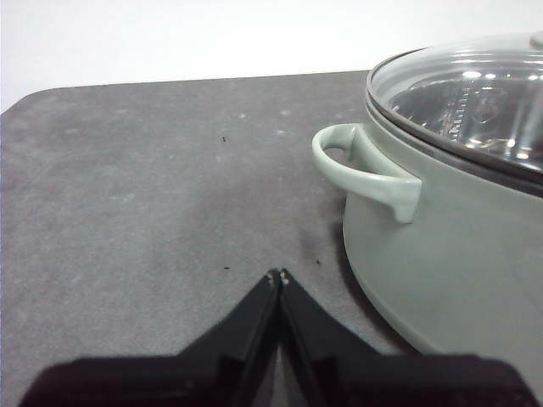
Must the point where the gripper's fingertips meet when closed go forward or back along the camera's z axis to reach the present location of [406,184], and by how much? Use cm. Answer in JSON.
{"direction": "forward", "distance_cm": 4.5}

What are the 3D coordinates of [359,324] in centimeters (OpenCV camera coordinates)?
(5.4, 8.1, 25.9)

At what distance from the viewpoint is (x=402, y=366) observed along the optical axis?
5.5 centimetres

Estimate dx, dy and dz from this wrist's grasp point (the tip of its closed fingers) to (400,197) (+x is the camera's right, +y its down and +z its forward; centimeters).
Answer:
(5.8, -3.0, 4.8)

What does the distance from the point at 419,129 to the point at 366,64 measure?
62.9 cm

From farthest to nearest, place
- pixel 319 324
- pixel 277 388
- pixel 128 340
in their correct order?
pixel 128 340 → pixel 277 388 → pixel 319 324

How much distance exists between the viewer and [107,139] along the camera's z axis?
19.93 inches

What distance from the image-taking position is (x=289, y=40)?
708mm

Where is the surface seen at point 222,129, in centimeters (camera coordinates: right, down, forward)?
(-7.5, -10.2, 52.5)

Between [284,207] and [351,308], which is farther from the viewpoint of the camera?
[284,207]

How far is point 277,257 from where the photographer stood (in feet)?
1.024

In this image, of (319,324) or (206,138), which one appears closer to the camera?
(319,324)

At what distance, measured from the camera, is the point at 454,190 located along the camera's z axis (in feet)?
0.546

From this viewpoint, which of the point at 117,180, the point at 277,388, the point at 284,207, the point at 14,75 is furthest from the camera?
the point at 14,75

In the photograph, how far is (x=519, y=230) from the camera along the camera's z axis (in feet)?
0.500

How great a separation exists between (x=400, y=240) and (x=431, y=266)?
20 mm

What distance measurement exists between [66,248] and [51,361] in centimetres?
11.3

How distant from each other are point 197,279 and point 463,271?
0.189 metres

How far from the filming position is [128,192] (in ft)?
1.305

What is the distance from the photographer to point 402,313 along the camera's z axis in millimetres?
217

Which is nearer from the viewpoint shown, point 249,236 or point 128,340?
point 128,340

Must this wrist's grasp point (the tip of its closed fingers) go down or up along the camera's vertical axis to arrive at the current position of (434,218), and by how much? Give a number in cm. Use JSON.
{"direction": "up", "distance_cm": 2.0}

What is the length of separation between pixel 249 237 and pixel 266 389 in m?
0.233

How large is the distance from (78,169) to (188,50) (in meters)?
0.354

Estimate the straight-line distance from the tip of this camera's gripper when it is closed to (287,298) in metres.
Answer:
0.028

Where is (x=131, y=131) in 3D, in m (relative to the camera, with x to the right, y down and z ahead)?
(-0.199, -0.098, 0.526)

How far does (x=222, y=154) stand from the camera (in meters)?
0.464
